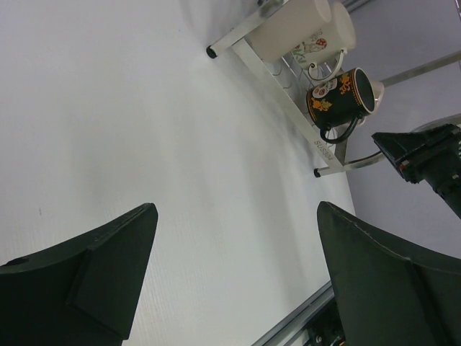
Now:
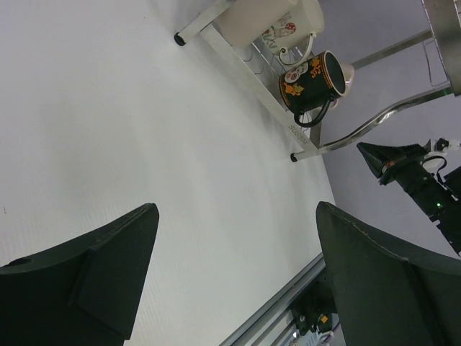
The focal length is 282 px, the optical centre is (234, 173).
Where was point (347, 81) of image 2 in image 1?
[376, 99]
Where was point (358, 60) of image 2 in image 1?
[388, 77]
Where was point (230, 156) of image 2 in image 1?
[254, 168]
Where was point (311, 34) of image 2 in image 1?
[342, 51]
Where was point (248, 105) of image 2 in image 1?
[274, 118]
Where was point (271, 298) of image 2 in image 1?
[287, 316]
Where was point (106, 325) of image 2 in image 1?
on the gripper
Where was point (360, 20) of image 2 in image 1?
[392, 37]
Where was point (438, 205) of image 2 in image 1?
moved
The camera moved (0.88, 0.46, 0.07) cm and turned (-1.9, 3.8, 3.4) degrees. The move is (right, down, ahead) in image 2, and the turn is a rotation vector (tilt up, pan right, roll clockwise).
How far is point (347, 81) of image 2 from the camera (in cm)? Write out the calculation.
In image 1: (376, 99)
Lens distortion: small
Corrected for the turn = (376, 99) rotated by (1.9, -3.8, -3.4) degrees = (350, 84)
Parallax in x = 350 − 347 = 3 px, too small to triangulate
Depth ≈ 64.7 cm
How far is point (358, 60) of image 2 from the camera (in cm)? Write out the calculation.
In image 1: (388, 77)
Lens distortion: small
Corrected for the turn = (388, 77) rotated by (1.9, -3.8, -3.4) degrees = (360, 61)
Parallax in x = 360 − 358 = 2 px, too small to triangulate
Depth ≈ 78.8 cm
